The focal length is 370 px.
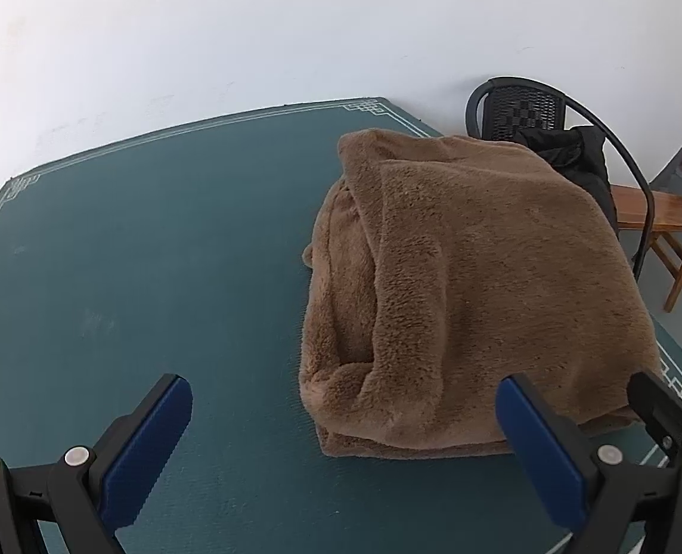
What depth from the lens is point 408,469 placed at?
19.4 cm

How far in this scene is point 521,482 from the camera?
0.181m

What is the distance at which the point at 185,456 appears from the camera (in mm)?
192

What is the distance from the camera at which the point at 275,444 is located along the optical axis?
0.670 ft

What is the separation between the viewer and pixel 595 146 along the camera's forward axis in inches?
29.82

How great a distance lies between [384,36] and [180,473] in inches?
30.01

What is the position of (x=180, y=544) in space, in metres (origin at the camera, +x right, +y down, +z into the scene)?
(-0.090, 0.151, 0.151)

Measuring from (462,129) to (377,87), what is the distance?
26.0cm

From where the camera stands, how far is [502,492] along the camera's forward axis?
0.586ft

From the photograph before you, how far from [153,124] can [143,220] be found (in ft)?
1.120

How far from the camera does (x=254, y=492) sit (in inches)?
7.12

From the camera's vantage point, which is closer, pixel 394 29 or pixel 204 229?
pixel 204 229

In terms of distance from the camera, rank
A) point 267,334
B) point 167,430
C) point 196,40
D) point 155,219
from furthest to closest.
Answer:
point 196,40
point 155,219
point 267,334
point 167,430

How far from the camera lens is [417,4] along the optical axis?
581mm

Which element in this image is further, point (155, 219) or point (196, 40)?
point (196, 40)

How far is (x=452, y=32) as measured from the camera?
0.642 m

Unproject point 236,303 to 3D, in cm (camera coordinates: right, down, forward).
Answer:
(-8.3, 2.2, 28.4)

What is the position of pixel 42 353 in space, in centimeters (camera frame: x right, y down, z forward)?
(-25.2, 6.6, 22.8)

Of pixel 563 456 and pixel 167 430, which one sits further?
pixel 167 430

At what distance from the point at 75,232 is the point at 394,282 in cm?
38.9

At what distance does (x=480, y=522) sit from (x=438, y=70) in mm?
813

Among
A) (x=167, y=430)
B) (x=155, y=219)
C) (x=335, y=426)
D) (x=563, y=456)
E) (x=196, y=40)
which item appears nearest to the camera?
(x=563, y=456)

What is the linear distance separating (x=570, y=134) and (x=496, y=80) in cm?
25.0
